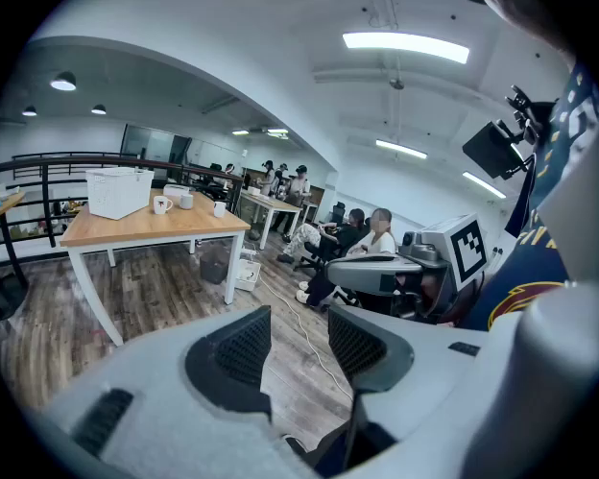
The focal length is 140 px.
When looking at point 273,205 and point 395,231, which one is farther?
point 395,231

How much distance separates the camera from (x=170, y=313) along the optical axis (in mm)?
827

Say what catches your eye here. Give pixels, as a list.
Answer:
- cup [162, 204]
- basket [118, 191]

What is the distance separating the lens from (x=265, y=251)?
2.280 metres

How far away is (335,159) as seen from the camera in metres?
4.067

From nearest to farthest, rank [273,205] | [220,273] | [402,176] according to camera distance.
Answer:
[220,273], [273,205], [402,176]

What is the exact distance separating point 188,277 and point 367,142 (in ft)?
17.399

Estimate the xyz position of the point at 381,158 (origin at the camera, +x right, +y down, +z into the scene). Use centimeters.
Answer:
(259.3, -252.3, 383.5)

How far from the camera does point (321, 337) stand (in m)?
1.147

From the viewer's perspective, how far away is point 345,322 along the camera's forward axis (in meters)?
0.077

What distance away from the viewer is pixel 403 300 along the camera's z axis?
0.138 m

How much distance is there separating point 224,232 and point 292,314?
3.260ft

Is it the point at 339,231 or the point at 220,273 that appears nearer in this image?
the point at 220,273

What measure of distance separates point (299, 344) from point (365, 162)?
5.022 m

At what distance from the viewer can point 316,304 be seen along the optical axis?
1.431 meters

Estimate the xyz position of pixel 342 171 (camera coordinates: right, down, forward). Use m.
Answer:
(1.464, -2.322, 4.543)

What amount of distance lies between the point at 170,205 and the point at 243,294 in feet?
3.330

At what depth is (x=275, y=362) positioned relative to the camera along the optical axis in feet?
2.730
